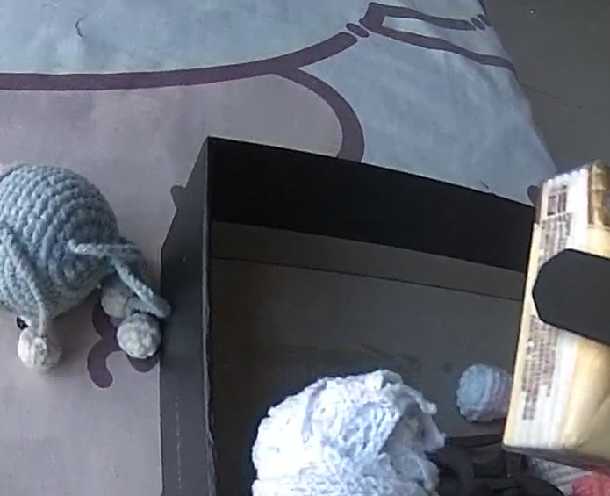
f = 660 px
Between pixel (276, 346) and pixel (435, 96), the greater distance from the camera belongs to pixel (435, 96).
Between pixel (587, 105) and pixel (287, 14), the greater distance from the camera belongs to pixel (587, 105).
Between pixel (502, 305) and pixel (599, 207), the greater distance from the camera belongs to pixel (502, 305).
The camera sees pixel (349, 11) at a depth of 39.0 cm.
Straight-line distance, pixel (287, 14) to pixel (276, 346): 21.2 cm.
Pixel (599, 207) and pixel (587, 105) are 75.9 cm apart.
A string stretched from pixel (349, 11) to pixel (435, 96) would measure 7.7 cm.
